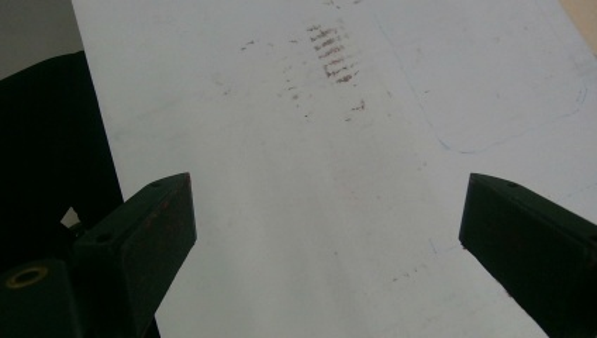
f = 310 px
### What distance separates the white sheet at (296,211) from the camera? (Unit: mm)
Somewhere near 284 millimeters.

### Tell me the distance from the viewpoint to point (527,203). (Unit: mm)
The camera is 75 millimeters from point (527,203).

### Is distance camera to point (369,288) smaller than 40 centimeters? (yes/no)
yes

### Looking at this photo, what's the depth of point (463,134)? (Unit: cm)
That's 30.5 centimeters.

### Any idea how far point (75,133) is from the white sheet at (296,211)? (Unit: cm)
About 35.2 centimeters, straight-line.

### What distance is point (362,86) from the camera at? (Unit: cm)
Maybe 31.3 centimeters.

